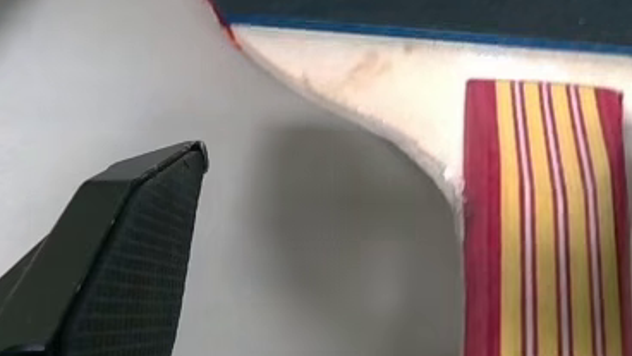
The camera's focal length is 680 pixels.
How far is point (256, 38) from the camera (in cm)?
12.1
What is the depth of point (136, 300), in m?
0.076
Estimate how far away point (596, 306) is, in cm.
9.3
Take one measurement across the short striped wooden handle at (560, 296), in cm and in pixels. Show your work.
True span ~ 2.3 cm
Endpoints: (465, 295), (628, 298)
Span in pixels = sqrt((628 - 465)**2 + (298 - 295)**2) = 163 px
